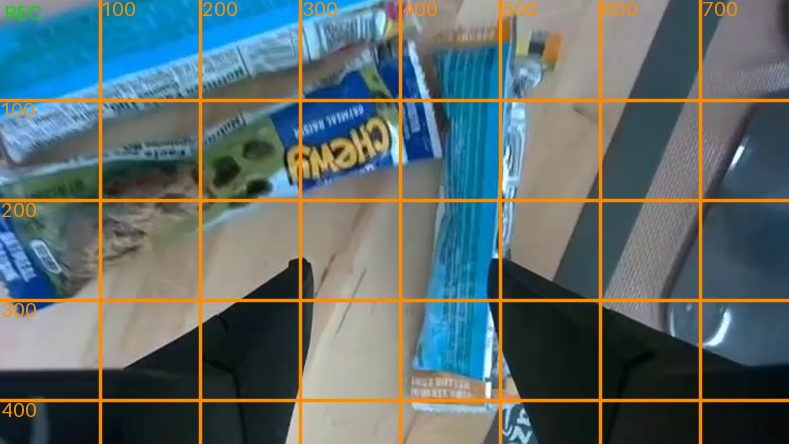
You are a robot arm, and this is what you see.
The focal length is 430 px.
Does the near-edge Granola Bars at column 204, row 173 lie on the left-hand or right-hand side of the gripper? Left.
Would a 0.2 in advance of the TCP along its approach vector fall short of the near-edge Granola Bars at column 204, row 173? Yes.
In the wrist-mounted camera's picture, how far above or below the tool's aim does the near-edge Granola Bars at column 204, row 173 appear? 1.0 in up.
